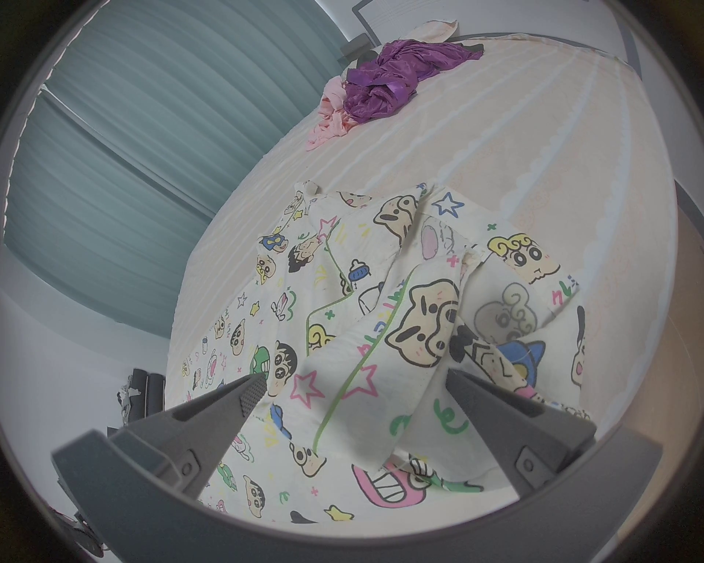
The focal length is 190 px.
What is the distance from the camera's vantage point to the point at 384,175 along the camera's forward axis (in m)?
0.220

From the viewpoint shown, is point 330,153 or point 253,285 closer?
point 253,285

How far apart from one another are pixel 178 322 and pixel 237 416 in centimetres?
85.2

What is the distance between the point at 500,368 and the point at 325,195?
0.716ft

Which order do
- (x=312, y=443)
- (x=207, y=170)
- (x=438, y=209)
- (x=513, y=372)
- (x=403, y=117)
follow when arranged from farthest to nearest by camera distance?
(x=207, y=170) → (x=403, y=117) → (x=438, y=209) → (x=312, y=443) → (x=513, y=372)

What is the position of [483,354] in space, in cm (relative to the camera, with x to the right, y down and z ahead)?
(6.7, 3.7, 8.1)

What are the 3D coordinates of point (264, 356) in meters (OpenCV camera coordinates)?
(-0.101, 0.086, 0.199)

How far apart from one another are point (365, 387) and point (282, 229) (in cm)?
28.4

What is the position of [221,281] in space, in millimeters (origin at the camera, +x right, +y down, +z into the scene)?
(-309, -1, 397)

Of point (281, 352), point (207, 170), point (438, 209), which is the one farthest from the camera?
point (207, 170)

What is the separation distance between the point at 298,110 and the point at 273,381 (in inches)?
66.99

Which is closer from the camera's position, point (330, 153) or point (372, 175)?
point (372, 175)

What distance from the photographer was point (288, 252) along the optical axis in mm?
251

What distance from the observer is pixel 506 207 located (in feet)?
0.395

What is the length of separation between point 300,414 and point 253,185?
0.822 meters

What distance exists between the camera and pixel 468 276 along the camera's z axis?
0.113 m

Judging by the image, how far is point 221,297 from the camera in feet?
1.178

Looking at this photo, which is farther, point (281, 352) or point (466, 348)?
point (281, 352)

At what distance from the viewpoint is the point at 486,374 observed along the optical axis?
7.7 cm

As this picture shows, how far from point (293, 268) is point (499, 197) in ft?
0.740

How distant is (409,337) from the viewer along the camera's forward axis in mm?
96

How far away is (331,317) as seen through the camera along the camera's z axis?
15.2 centimetres

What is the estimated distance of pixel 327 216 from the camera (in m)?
0.189
